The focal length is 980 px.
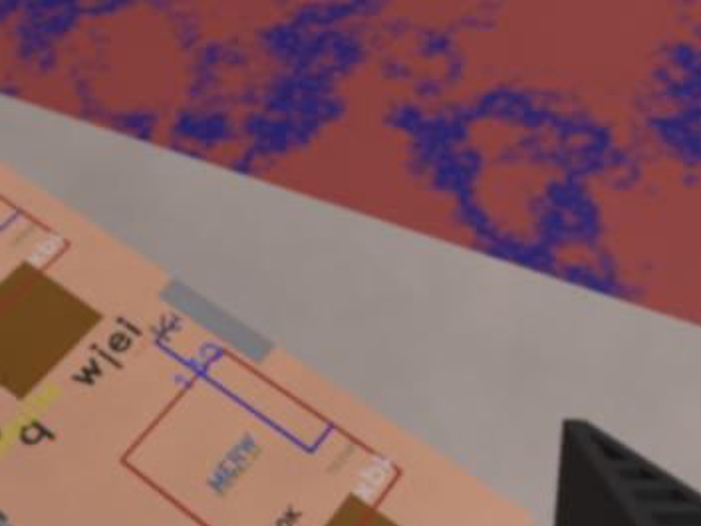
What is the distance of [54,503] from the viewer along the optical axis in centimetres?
22.3

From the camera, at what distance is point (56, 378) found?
9.48 inches

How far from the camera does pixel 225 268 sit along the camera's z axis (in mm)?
293

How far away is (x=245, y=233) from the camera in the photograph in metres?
0.300

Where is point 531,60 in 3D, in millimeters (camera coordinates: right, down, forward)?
(62, -70, 337)

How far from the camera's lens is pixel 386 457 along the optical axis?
22.7cm

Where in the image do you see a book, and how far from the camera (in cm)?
[26, 370], 24.2 cm

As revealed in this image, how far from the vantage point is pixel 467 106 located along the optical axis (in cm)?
32.7

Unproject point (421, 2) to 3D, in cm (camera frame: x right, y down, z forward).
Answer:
(2.6, -9.5, 35.5)

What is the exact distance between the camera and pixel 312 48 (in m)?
0.344

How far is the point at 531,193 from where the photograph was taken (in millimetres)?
306
